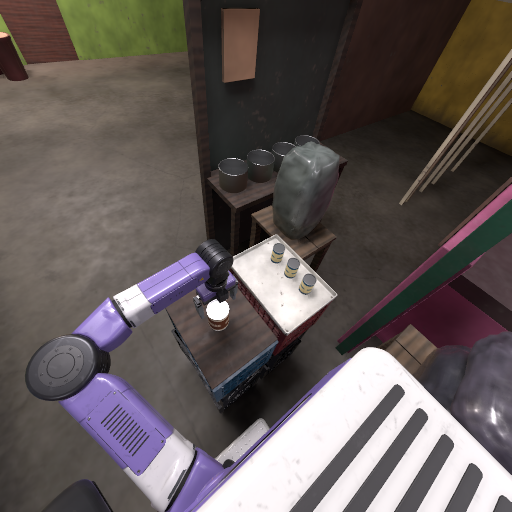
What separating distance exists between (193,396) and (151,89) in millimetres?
4998

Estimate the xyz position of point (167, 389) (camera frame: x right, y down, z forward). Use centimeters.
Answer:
(-57.8, 87.2, 157.9)

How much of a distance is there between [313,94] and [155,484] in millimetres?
1992

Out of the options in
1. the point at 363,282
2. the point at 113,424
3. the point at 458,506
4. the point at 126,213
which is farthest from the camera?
the point at 126,213

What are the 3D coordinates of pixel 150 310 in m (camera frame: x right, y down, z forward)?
(-0.219, 0.113, 0.501)

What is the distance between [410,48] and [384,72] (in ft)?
1.683

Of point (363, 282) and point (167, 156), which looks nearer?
point (363, 282)

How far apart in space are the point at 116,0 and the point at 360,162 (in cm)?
554.1

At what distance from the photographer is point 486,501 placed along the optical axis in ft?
0.711

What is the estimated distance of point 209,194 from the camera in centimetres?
160.8

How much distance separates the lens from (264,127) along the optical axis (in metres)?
1.571

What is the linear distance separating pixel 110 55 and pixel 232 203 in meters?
6.091

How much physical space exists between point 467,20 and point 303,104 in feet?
15.120

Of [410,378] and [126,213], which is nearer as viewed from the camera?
[410,378]

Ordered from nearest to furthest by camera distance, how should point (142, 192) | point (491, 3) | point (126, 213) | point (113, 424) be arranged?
point (113, 424) < point (126, 213) < point (142, 192) < point (491, 3)

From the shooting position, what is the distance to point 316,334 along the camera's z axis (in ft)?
6.228

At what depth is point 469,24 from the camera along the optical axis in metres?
3.831

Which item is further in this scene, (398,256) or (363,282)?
(398,256)

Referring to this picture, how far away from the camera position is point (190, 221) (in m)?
2.494

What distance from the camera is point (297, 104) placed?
1.609 metres

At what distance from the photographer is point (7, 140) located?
9.927 ft

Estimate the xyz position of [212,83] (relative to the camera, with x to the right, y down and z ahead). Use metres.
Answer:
(-0.213, -0.845, 1.184)

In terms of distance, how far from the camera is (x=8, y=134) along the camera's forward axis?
310.4 centimetres
